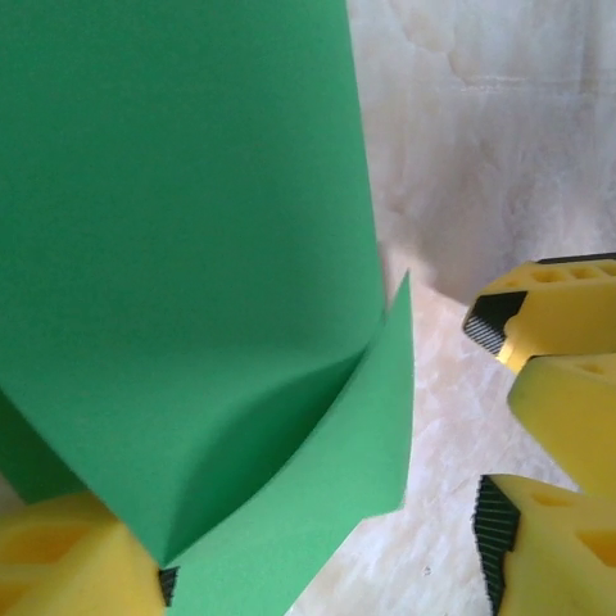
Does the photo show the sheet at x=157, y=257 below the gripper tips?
No.
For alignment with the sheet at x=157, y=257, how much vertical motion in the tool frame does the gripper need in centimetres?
Moving 4.2 centimetres up aligns it.
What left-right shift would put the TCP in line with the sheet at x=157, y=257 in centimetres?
Roughly 3.0 centimetres left.
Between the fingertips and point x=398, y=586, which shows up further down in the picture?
In the picture, point x=398, y=586 appears further down.
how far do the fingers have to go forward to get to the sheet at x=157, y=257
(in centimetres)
The sheet at x=157, y=257: 1.2 centimetres.
